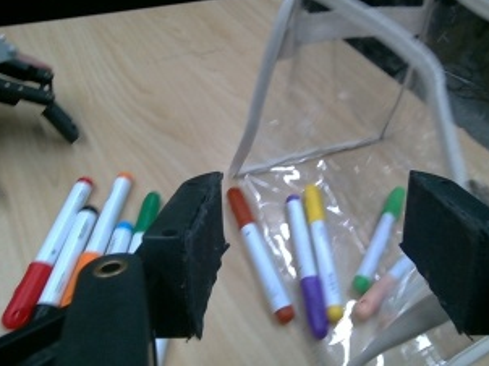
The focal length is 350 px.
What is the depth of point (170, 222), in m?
0.07
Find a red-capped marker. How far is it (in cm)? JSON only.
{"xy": [271, 282], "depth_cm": 28.6}
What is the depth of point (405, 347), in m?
0.28
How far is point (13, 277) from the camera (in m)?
0.27
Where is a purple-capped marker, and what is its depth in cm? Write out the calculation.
Position in the image: (310, 280)
Edges: (291, 197), (322, 337)
Size in pixels = sqrt((322 - 291)^2 + (337 - 197)^2) = 143 px
Actual size: about 13.0 cm
Distance = focal length * actual size / size in pixels = 350 * 13.0 / 143 = 31.8 cm
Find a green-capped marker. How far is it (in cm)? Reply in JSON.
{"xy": [361, 280], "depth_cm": 30.6}
